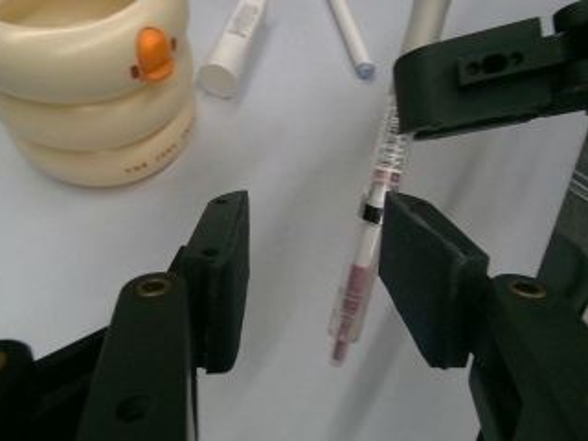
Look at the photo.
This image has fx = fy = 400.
Question: For this image, determine the depth of the point at (155, 248). Measure in millimeters. Leave out the unit.
Answer: 215

Question: Estimate, in the real 3D scene, the distance from the point at (476, 45) to the point at (392, 160). Measure in millimeters. Leave out the unit.
Answer: 40

Question: Along the viewing direction, how far away is the point at (397, 225), in millimeters? Leave out the unit.
Answer: 101

Question: How long would a straight line from the point at (234, 171) to the point at (397, 225) be, in millimeters? Leave out the unit.
Answer: 161

Question: The point at (155, 248) to the point at (388, 276), how far, in millimeters? Leave out the unit.
Answer: 147

